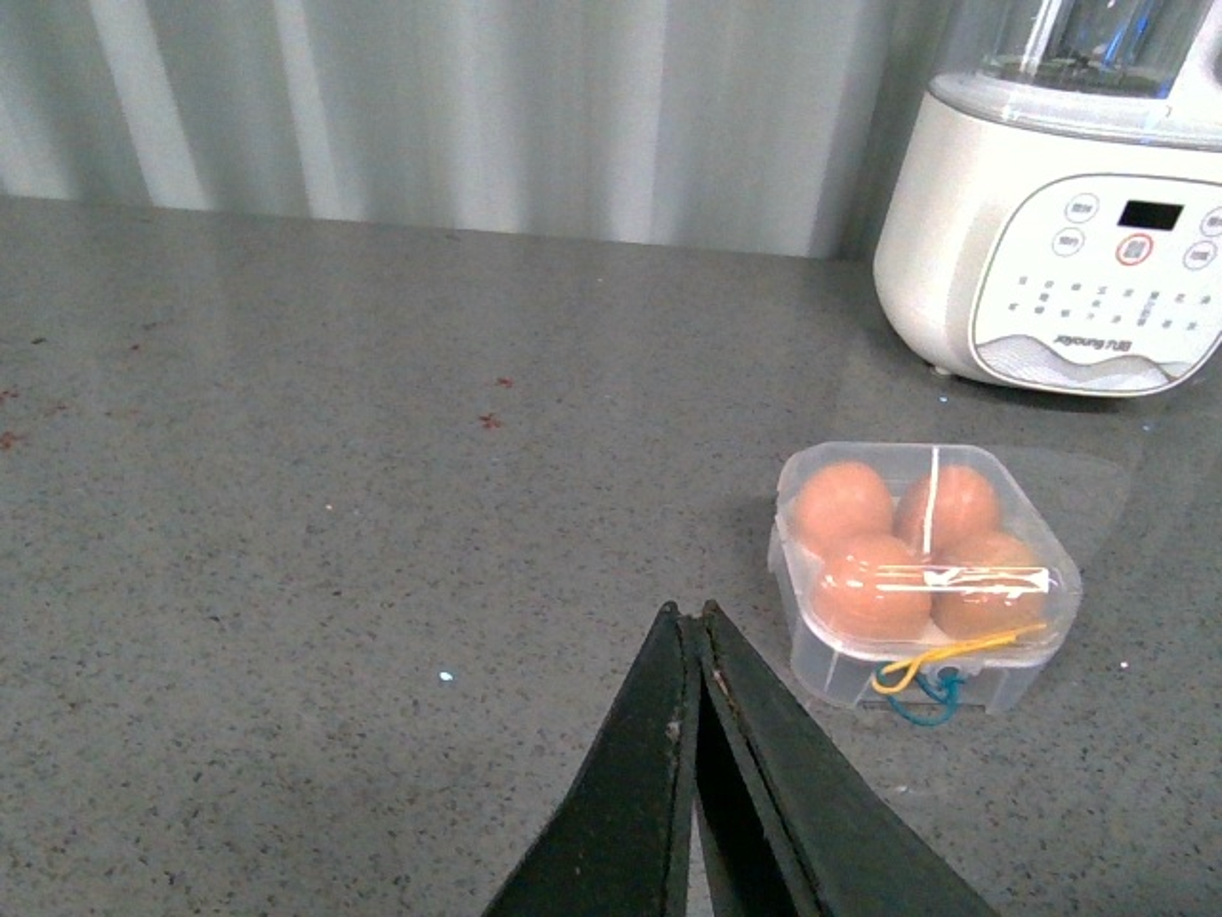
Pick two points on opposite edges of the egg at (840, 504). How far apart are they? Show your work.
Physical span: about 4.2 cm
Edge pixels: (791, 522), (887, 488)
Span in pixels = sqrt((887 - 791)^2 + (522 - 488)^2) = 102 px
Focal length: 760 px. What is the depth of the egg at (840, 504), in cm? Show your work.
Depth = focal length * physical span / span in pixels = 760 * 4.2 / 102 = 31.3 cm
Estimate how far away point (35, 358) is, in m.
0.480
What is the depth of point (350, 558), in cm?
34.7
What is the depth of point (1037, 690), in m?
0.310
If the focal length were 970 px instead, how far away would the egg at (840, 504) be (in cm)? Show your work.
Depth = focal length * physical span / span in pixels = 970 * 4.2 / 102 = 39.9 cm
